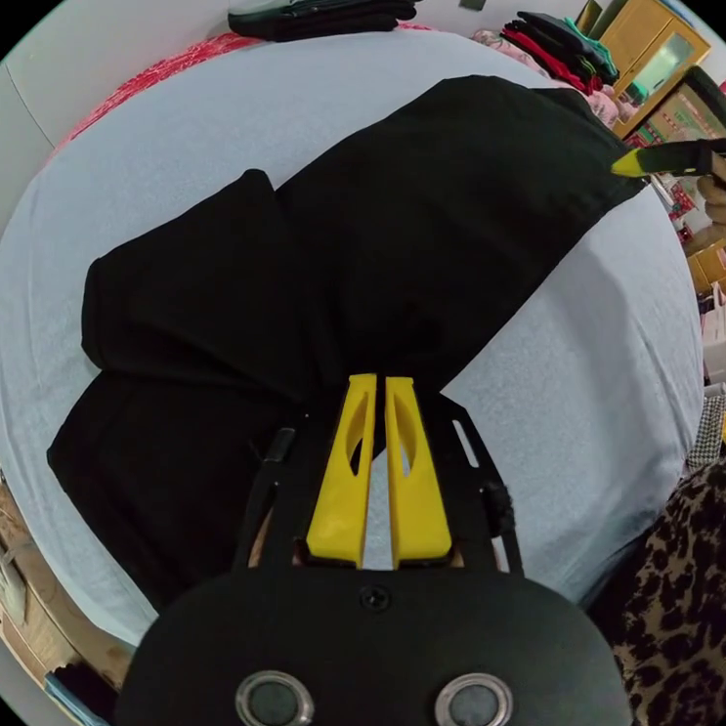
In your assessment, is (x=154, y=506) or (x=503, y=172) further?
(x=503, y=172)

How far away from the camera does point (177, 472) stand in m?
0.18

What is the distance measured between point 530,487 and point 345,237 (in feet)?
0.92

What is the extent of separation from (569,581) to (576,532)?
0.07m

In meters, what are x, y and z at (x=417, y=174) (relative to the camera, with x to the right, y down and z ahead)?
(0.055, -0.199, 0.248)

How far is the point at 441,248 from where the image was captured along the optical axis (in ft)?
0.77

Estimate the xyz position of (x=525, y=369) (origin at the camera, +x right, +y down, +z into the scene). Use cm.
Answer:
(15.0, 0.4, 22.7)

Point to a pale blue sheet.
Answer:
(196, 131)

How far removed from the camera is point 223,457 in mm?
186

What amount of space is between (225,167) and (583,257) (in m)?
0.44

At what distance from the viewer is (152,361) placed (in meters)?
0.19

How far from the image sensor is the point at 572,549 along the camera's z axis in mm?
196

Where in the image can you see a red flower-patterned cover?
[147,73]

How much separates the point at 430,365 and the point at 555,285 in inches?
7.25

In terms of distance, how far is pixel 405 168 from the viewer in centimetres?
24.8

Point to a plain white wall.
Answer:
(137, 4)

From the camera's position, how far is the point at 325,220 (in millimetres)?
229

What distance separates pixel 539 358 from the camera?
0.23m

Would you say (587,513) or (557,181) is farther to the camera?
(557,181)
